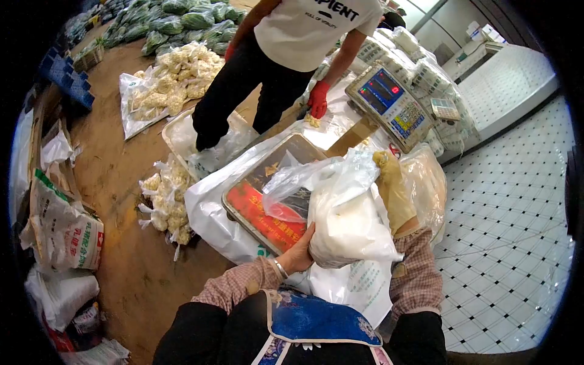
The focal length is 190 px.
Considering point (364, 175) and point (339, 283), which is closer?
point (364, 175)

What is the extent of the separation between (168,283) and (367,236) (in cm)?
134.4

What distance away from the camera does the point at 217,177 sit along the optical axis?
0.511 m

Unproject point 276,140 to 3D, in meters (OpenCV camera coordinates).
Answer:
(-0.063, -0.180, 0.621)

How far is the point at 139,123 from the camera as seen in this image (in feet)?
3.365

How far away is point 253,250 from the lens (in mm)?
504

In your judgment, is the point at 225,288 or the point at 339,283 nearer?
the point at 225,288

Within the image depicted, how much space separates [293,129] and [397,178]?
47.2 cm

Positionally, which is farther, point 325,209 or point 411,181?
point 411,181

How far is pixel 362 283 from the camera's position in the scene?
0.588m

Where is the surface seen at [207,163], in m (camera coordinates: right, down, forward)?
(-0.466, -0.158, 0.914)

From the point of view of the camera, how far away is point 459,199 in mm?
944

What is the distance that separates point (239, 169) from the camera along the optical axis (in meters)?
0.547

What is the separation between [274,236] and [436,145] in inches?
54.02

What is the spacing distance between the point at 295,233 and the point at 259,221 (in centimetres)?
9.7

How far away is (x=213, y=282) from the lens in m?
0.309

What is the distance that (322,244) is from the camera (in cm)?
32.5

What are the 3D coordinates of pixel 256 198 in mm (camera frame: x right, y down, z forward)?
(-96, 12, 469)

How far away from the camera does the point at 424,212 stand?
63.7 centimetres

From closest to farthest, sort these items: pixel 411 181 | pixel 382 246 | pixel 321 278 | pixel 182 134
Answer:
pixel 382 246
pixel 321 278
pixel 411 181
pixel 182 134

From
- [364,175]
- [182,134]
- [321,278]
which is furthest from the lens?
[182,134]

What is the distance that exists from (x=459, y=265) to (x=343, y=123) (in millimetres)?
976

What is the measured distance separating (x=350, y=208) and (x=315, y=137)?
0.443 meters
